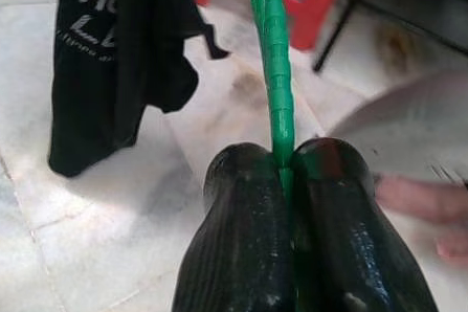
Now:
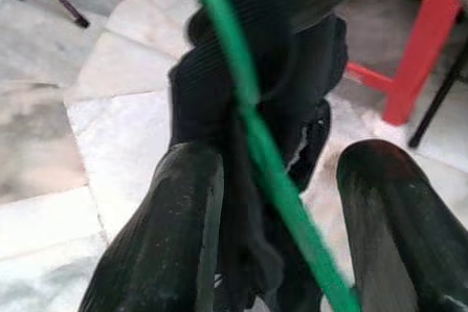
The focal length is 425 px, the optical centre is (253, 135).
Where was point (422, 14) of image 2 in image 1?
out of view
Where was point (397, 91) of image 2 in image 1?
[304, 14]
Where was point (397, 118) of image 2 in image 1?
[303, 44]
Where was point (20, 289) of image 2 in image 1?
out of view
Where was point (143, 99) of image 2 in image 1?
[42, 11]
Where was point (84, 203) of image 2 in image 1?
out of view
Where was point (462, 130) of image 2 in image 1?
[360, 58]
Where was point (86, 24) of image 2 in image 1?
out of view
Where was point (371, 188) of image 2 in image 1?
on the gripper
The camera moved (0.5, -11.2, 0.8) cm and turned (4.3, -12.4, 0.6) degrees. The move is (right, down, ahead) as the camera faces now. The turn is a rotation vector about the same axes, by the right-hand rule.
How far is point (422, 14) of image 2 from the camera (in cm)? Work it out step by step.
In image 1: out of view, so can't triangulate
Depth by eye ≈ 79.1 cm
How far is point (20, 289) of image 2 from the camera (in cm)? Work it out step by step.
In image 1: out of view, so can't triangulate
Depth by eye ≈ 81.1 cm
